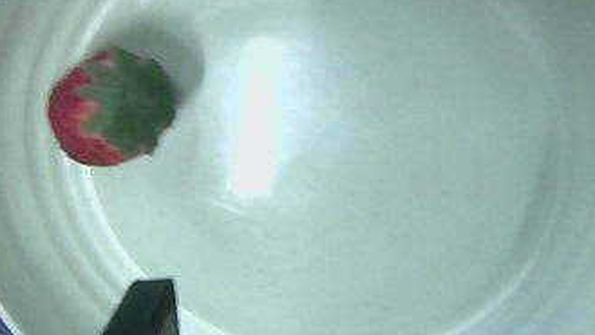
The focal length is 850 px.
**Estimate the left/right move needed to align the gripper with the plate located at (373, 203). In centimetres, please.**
Roughly 1.2cm left.

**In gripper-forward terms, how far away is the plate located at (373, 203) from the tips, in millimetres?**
The plate located at (373, 203) is 89mm ahead.

